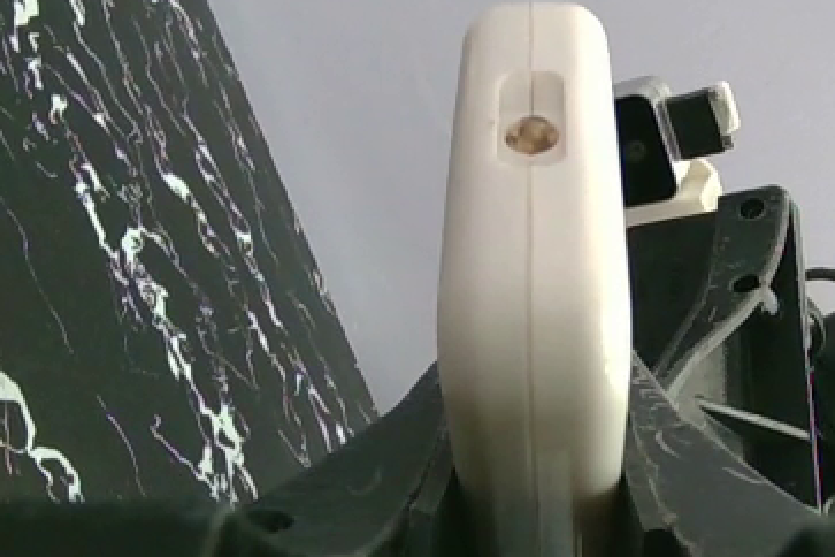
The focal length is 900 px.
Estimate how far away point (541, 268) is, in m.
0.075
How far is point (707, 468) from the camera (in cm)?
9.1
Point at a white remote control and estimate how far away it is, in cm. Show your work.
Position in the image: (534, 327)
Opposite edges: (440, 377), (629, 377)
Size in the image = 629 − 440 = 189 px
True size ≈ 1.6 cm
Depth = focal length × true size / size in the image = 900 × 1.6 / 189 = 7.6 cm
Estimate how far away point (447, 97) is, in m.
0.775
